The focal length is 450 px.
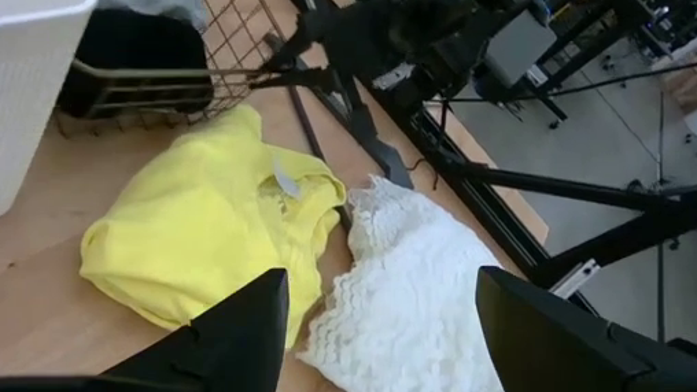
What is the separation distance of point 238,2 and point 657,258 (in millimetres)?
4369

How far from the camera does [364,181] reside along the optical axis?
0.605 meters

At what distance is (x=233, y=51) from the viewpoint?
1.903 ft

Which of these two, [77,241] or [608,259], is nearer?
[77,241]

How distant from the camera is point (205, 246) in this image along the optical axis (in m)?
0.351

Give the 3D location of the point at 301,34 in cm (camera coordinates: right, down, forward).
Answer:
(-4.2, -14.2, 39.3)

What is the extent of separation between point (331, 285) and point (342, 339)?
80 millimetres

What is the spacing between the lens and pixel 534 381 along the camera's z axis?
81 mm

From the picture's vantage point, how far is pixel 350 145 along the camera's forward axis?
2.047ft

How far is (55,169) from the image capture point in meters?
0.374

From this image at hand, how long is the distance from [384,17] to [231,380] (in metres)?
0.373

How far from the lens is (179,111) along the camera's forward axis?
43.4 cm

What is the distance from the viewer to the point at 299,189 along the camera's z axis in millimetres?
454

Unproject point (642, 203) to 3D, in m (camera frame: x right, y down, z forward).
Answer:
(0.399, 0.011, 0.607)

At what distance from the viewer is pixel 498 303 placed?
0.094 metres

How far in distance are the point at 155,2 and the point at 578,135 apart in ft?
14.348

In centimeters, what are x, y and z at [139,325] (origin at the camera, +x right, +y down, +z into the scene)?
(-17.0, 10.6, 35.3)

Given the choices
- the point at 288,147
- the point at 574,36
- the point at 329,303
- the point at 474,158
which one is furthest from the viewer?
the point at 574,36

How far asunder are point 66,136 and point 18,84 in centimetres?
20.5

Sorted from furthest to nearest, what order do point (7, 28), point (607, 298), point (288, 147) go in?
point (607, 298) > point (288, 147) > point (7, 28)

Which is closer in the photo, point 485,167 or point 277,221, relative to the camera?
point 277,221

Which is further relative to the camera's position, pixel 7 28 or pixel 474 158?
pixel 474 158

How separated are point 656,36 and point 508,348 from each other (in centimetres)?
436.5
